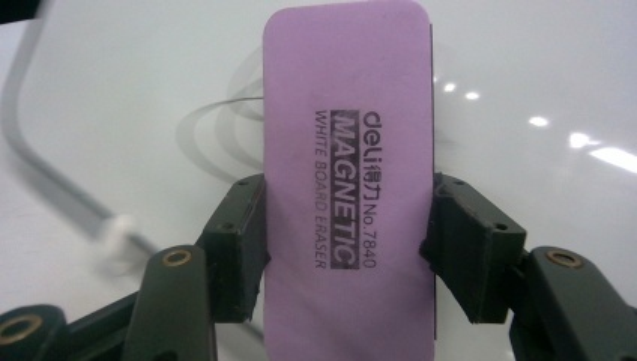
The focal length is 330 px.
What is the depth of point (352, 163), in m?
0.085
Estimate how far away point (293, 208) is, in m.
0.089
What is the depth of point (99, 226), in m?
0.189
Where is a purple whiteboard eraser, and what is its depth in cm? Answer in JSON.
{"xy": [350, 300], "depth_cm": 8.9}
